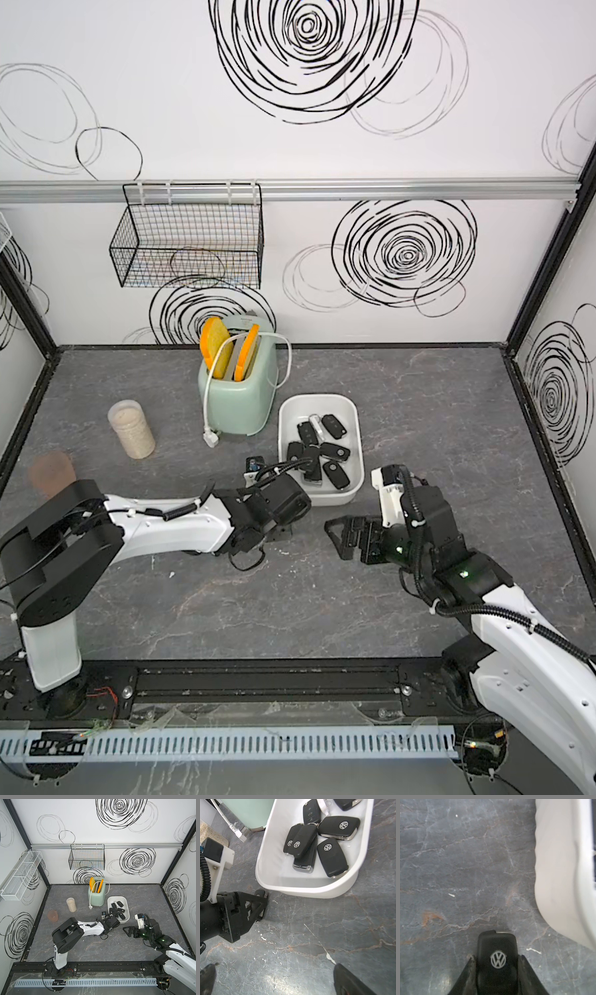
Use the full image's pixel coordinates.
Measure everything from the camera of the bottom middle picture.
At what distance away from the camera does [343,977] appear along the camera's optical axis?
8.9 cm

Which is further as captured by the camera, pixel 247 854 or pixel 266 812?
pixel 247 854

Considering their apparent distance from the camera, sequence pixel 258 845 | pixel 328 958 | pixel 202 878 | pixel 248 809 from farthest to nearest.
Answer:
1. pixel 258 845
2. pixel 248 809
3. pixel 328 958
4. pixel 202 878

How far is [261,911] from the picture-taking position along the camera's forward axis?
23.4 cm

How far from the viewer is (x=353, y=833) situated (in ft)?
0.691

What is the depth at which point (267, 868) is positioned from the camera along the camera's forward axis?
0.753 ft

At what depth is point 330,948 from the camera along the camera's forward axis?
185mm

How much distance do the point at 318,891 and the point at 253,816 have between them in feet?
0.877

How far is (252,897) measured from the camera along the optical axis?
20.5 cm

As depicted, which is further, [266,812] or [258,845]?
[258,845]

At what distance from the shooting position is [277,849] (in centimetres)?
25.4

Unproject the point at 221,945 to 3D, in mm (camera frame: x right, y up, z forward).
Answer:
(-199, -118, 282)

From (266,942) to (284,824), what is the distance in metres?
0.235

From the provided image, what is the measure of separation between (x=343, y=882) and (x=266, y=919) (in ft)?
0.546

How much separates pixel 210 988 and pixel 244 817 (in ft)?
1.140

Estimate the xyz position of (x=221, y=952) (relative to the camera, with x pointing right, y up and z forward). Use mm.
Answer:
(-194, -132, 275)

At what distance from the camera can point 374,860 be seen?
19.9 centimetres
